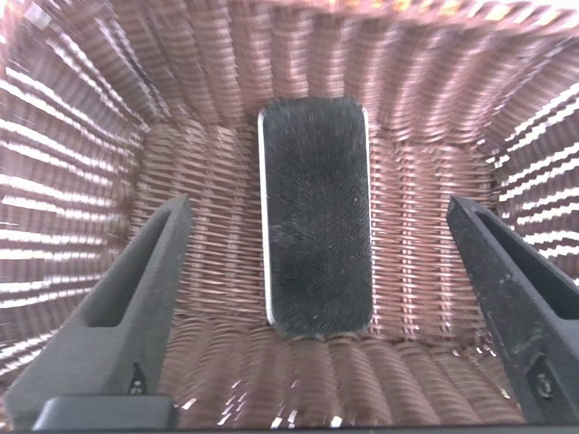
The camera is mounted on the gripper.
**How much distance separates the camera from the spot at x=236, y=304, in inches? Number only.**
9.7

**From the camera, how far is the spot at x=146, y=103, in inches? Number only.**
10.0

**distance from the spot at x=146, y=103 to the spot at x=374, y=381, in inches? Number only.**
8.5

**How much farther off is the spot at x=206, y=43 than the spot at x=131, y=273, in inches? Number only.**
4.7

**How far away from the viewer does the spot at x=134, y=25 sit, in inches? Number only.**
7.9

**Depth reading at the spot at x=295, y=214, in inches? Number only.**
9.2

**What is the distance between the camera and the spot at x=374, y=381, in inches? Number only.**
7.5

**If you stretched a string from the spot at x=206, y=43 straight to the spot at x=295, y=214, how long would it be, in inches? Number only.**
4.2

